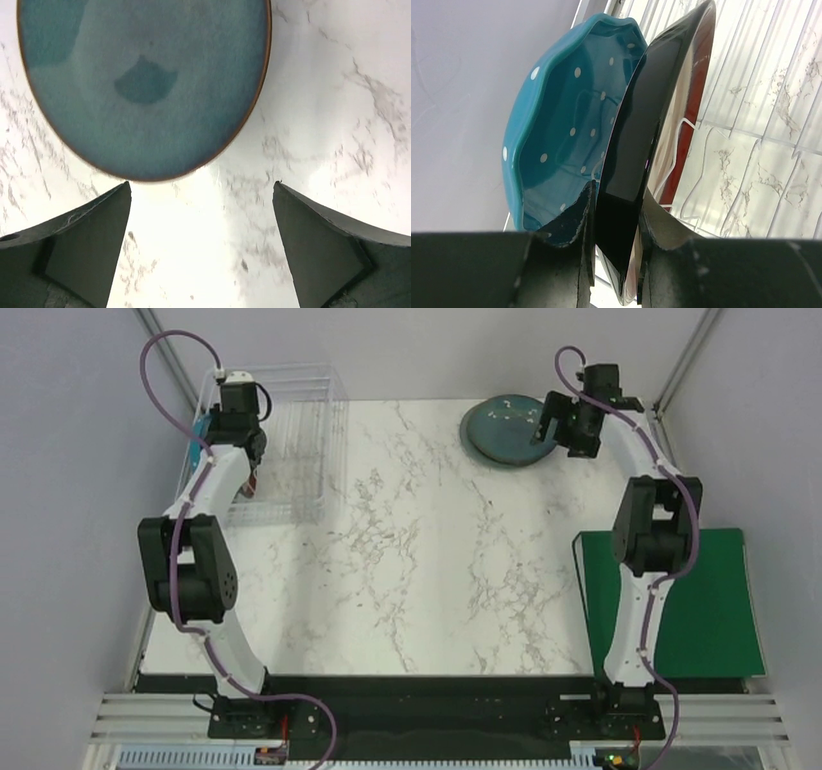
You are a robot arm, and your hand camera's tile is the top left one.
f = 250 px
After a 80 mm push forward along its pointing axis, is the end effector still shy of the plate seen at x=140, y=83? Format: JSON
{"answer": true}
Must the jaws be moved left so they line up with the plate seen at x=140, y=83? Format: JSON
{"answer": true}
